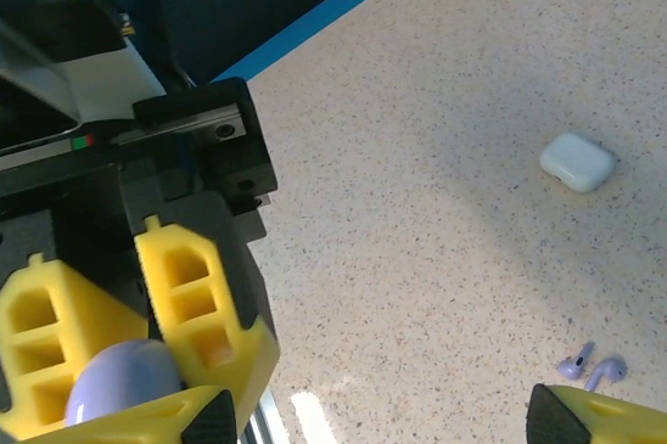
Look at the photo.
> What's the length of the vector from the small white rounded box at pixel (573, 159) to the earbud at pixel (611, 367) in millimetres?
180 mm
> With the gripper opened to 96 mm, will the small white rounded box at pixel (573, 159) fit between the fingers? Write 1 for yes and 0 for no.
1
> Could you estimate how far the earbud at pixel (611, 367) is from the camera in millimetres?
343 mm
